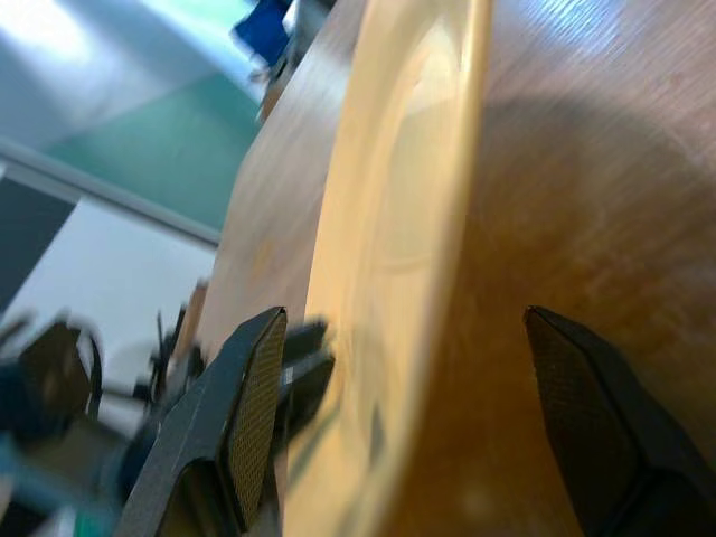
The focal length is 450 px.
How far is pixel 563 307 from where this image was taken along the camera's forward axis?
11.4 centimetres

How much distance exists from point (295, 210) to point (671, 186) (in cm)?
28.3

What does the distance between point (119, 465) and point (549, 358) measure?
0.610 feet

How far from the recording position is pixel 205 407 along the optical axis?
0.072m

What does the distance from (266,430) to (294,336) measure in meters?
0.122

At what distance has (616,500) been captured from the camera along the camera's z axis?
6.8 centimetres

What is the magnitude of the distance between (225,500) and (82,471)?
158mm

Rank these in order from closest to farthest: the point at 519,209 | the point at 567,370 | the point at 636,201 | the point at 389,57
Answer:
the point at 567,370
the point at 636,201
the point at 519,209
the point at 389,57

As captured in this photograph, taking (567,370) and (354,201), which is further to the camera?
(354,201)

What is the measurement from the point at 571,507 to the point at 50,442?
0.183 metres

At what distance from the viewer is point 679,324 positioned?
0.297 ft

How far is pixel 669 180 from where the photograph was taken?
0.338 feet

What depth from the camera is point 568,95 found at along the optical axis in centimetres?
14.0

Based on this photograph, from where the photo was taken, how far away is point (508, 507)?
97 millimetres

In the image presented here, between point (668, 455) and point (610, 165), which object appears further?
point (610, 165)

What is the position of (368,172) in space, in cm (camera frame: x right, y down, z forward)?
(0.4, -3.9, 19.6)

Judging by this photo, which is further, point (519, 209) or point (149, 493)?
point (519, 209)

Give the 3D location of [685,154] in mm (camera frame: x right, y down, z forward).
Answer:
(74, -24, 102)

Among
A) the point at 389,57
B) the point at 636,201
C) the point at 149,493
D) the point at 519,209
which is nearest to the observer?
the point at 149,493

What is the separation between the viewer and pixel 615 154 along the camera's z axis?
118mm

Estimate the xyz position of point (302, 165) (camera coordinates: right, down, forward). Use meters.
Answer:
(-0.049, -0.086, 0.397)

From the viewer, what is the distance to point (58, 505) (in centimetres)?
17.5

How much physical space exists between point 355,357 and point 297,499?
56 millimetres
